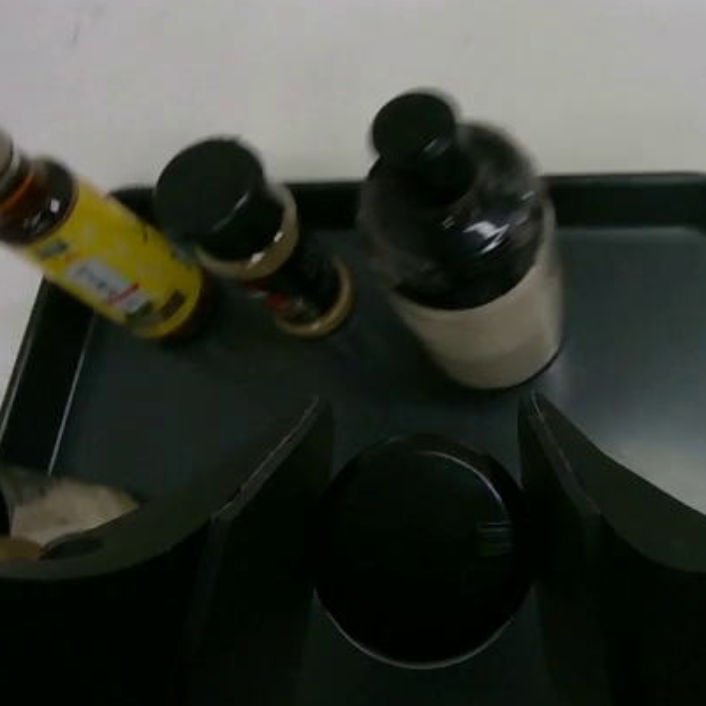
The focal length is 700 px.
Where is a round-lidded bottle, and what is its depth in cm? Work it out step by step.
Position in the image: (421, 548)
Opposite edges: (423, 435), (423, 668)
Apparent size = 668 - 435 = 233 px
Physical size ~ 3.7 cm
Distance from the camera = focal length * physical size / apparent size = 700 * 3.7 / 233 = 11.1 cm
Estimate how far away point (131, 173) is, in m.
0.38
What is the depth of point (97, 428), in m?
0.33
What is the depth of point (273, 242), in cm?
25.5
